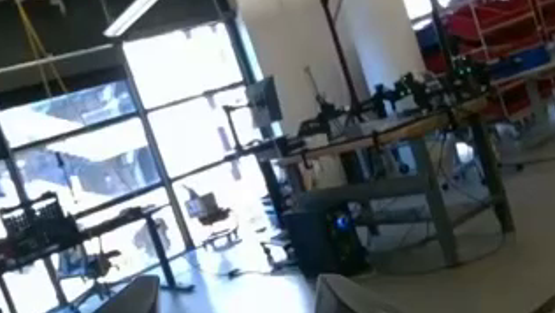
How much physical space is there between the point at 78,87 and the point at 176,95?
0.83m

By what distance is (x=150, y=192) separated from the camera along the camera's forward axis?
4641mm

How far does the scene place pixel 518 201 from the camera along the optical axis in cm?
393.3

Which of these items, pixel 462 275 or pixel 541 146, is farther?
pixel 541 146

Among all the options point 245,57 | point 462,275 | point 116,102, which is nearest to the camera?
point 462,275

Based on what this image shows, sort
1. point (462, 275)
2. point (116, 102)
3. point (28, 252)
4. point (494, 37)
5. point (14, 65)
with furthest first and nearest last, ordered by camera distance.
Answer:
1. point (116, 102)
2. point (14, 65)
3. point (494, 37)
4. point (28, 252)
5. point (462, 275)

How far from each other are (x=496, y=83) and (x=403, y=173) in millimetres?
749

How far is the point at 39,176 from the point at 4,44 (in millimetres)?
1077

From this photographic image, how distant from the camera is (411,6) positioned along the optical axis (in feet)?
14.41

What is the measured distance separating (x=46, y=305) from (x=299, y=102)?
2543 mm

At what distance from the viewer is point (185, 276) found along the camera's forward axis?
14.632 ft

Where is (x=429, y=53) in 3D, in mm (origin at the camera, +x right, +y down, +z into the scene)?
(1053, -716, 4308)

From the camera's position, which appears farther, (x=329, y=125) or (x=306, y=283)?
(x=329, y=125)

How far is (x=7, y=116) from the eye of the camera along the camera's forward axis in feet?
14.03

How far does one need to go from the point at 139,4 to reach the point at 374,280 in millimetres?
2979

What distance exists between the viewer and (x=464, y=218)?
11.848ft

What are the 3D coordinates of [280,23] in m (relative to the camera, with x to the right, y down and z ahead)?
(0.001, -1.089, 4.892)

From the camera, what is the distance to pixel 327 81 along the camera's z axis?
4958 mm

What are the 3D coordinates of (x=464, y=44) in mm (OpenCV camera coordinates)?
(1190, -712, 3975)

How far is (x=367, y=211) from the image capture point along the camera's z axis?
3915 mm

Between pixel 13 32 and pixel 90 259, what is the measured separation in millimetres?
1917

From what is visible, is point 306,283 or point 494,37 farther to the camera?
point 494,37

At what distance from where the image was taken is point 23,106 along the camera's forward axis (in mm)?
4344
